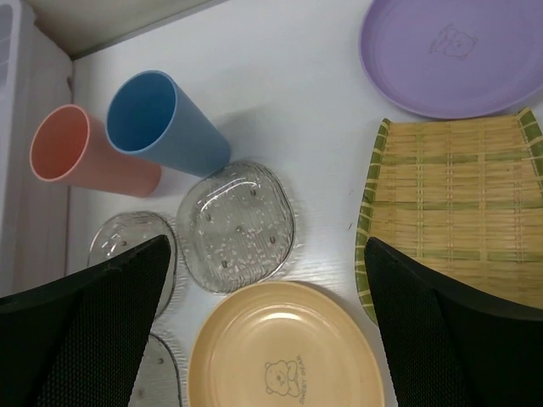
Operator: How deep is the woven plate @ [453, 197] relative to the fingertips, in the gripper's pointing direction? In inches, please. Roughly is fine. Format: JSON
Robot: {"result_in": 5}
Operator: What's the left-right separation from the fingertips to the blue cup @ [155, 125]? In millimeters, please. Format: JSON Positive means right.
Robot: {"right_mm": -137}
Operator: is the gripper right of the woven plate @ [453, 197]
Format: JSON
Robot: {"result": false}
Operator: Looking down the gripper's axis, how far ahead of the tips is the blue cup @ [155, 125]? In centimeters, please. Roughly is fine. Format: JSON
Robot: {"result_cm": 23}
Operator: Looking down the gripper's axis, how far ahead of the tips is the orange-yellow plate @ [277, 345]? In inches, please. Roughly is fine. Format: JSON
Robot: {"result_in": 1}
